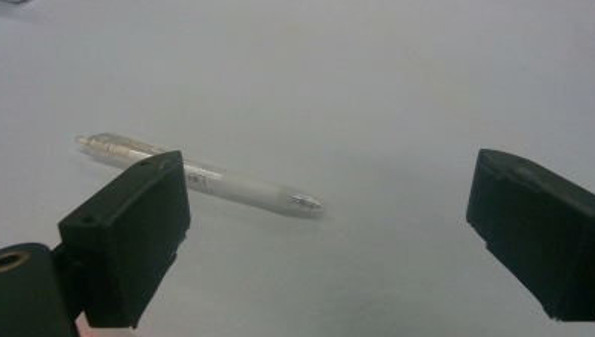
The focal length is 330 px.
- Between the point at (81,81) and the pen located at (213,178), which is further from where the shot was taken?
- The point at (81,81)
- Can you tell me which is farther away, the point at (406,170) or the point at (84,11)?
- The point at (84,11)
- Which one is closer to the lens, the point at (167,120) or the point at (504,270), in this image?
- The point at (504,270)
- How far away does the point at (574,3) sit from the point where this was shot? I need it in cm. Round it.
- About 30 cm
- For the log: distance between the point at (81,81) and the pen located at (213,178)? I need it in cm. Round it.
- About 14 cm
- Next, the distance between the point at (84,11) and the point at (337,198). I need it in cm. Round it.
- About 29 cm
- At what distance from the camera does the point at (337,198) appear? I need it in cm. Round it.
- About 17 cm
